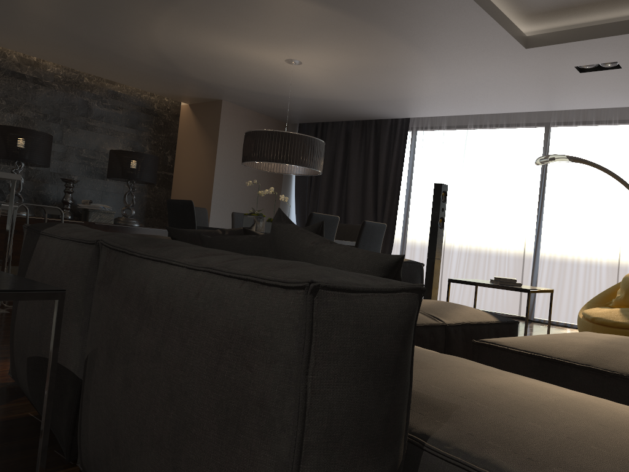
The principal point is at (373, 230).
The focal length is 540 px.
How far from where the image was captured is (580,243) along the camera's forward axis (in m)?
6.41

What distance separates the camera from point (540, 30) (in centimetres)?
456

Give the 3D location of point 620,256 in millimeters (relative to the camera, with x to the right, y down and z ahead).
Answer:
(2832, 298, 6202)

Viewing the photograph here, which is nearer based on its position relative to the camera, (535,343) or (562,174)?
(535,343)

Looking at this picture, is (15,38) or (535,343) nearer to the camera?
(535,343)

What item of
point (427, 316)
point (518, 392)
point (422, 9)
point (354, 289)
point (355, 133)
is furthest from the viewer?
point (355, 133)

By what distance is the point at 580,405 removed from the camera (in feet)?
4.13

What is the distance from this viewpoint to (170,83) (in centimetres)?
672

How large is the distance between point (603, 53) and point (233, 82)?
408cm

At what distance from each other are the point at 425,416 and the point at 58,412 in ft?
3.96

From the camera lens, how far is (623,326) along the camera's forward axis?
3.82 m

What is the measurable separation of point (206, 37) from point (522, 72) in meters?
2.96

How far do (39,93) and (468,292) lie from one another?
5.81 metres

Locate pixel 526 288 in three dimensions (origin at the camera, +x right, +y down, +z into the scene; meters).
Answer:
(0.99, 0.38, 3.50)

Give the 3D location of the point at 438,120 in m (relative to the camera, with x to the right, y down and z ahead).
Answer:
(0.91, -1.55, 7.56)

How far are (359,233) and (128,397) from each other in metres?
3.84

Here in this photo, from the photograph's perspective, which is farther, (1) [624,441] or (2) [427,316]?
(2) [427,316]

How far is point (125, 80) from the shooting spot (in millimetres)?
6819

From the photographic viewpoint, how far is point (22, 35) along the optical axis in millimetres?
5451

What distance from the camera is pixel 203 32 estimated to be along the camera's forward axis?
16.0ft

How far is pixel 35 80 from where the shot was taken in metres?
6.36

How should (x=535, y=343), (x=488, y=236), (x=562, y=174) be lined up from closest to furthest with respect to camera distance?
(x=535, y=343)
(x=562, y=174)
(x=488, y=236)

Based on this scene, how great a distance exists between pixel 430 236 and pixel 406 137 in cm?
368
